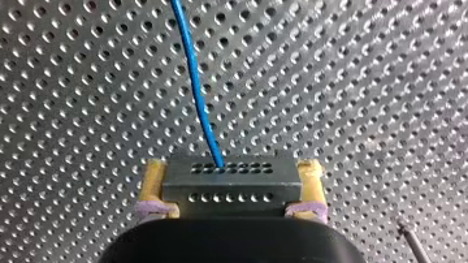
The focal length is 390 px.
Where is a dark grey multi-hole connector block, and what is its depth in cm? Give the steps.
Location: (247, 188)
Edge pixels: (162, 185), (300, 183)
Apparent size = √((300 − 162)² + (185 − 183)²) = 138 px
True size ≈ 4.0 cm
Depth = focal length × true size / apparent size = 390 × 4.0 / 138 = 11.3 cm
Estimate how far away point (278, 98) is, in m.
0.353
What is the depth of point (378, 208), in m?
0.422
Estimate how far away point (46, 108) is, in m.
0.352
